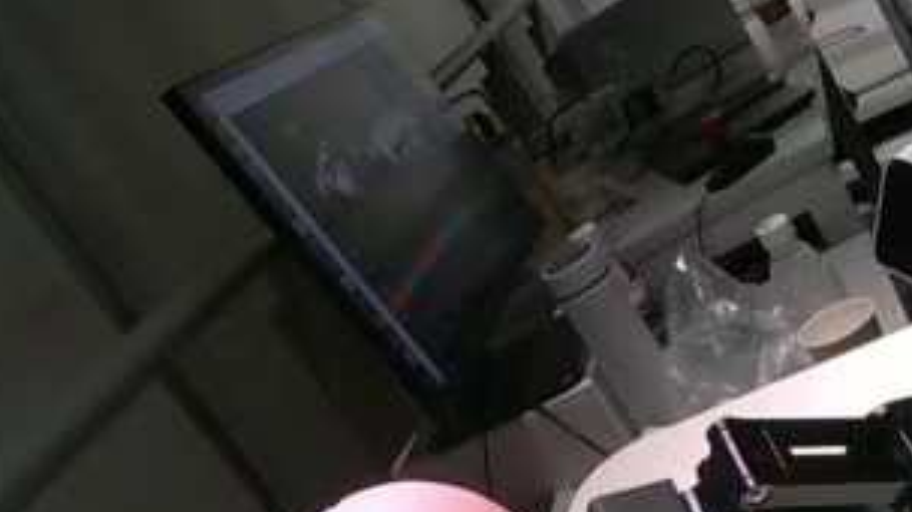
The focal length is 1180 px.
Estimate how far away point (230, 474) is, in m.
1.41
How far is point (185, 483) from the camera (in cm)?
133.3
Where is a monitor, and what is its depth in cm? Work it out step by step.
Pixel: (332, 134)
Edge pixels: (267, 53), (491, 320)
Apparent span = sqrt((491 - 267)^2 + (320 - 53)^2) = 349 px
Real span ≈ 35.0 cm
Depth = focal length * real span / apparent span = 1180 * 35.0 / 349 = 118.3 cm
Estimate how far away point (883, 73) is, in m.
2.96
